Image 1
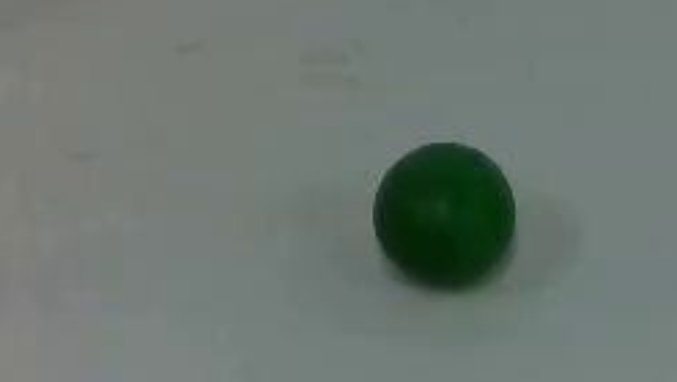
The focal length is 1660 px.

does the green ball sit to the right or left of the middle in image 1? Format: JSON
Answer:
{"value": "right"}
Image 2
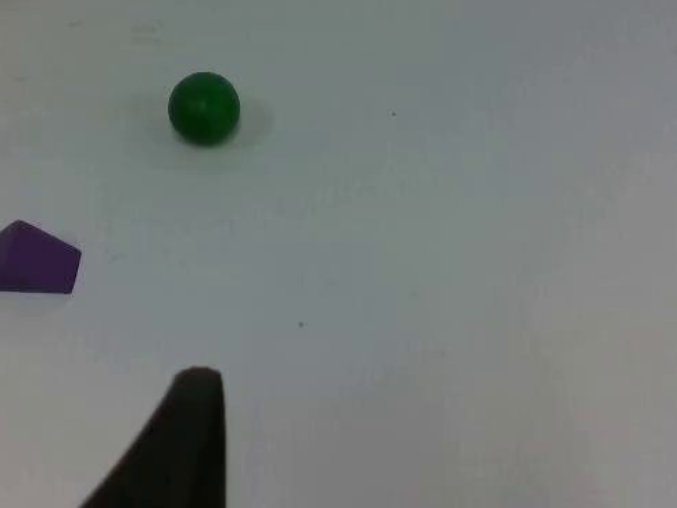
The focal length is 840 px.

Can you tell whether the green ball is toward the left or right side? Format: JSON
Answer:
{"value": "left"}
